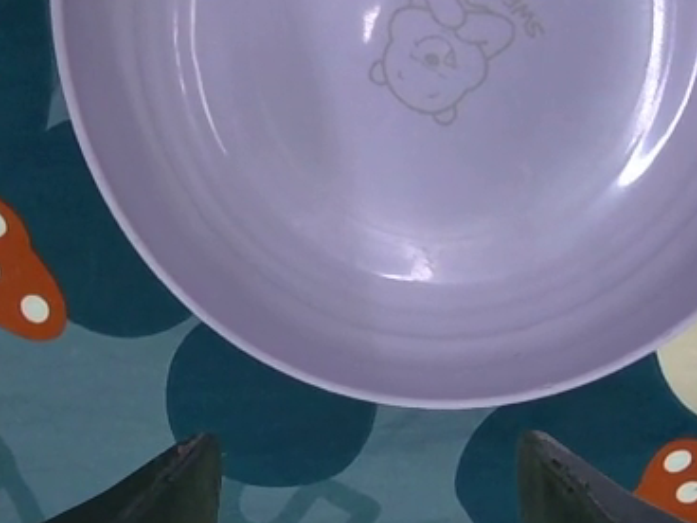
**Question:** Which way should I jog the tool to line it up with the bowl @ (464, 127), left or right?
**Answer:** right

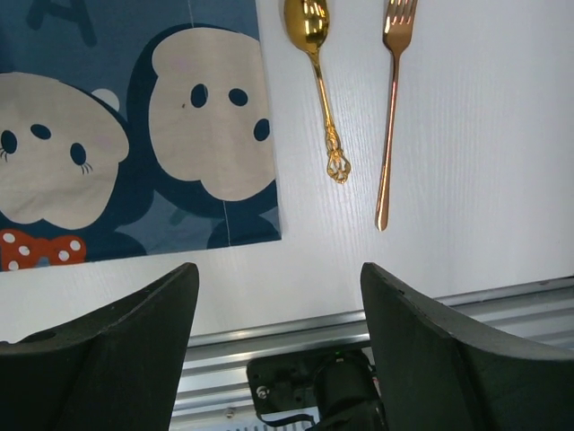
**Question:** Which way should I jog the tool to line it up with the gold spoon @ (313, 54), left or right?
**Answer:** right

